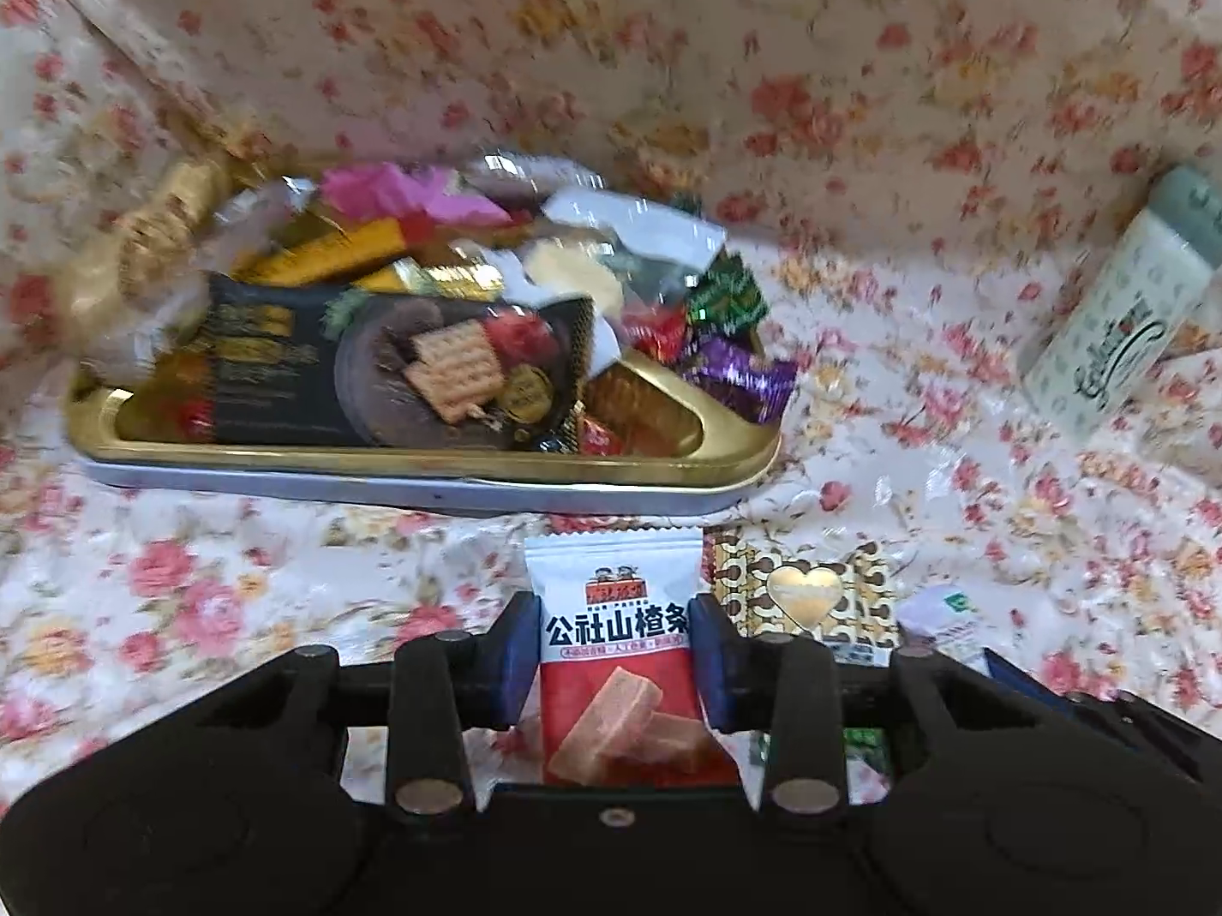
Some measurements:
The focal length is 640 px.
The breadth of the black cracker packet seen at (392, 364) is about 51 mm.
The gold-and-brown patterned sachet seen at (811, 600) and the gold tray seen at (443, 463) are 134 mm apart.
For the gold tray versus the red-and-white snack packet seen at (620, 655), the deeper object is the gold tray.
